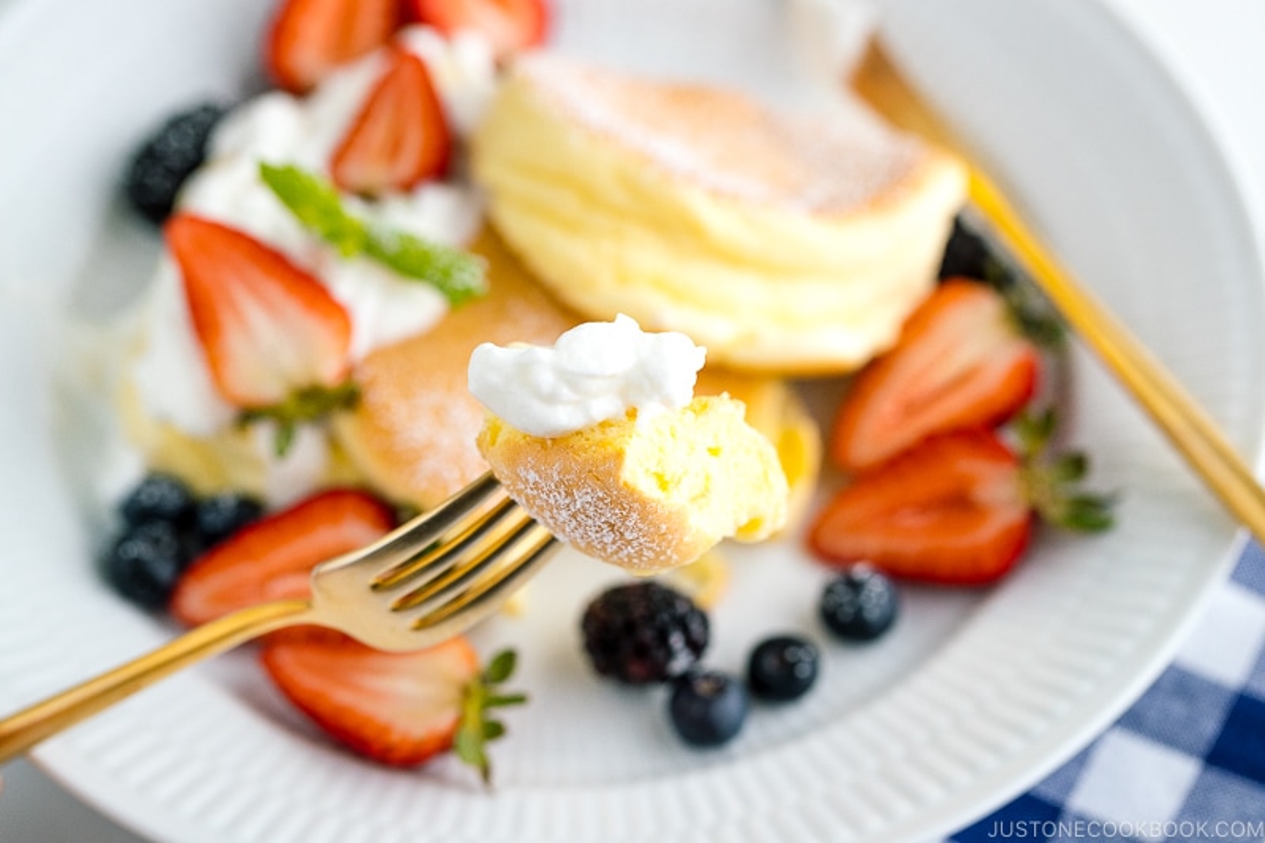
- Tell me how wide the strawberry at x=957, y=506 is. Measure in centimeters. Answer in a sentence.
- The real width of the strawberry at x=957, y=506 is roughly 2.7 centimeters.
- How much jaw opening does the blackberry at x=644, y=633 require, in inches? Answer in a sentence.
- The estimated width of the blackberry at x=644, y=633 is 0.8 inches.
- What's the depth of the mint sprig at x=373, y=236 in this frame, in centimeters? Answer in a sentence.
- The camera is separated from the mint sprig at x=373, y=236 by 31.4 centimeters.
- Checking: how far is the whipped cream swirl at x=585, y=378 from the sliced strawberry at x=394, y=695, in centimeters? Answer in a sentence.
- The direct distance between the whipped cream swirl at x=585, y=378 and the sliced strawberry at x=394, y=695 works out to 9.5 centimeters.
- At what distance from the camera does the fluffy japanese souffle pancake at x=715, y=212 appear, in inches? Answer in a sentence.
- The fluffy japanese souffle pancake at x=715, y=212 is at a depth of 12.1 inches.
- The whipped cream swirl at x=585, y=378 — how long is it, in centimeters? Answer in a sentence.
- Based on the photo, the length of the whipped cream swirl at x=585, y=378 is estimated at 2.7 centimeters.
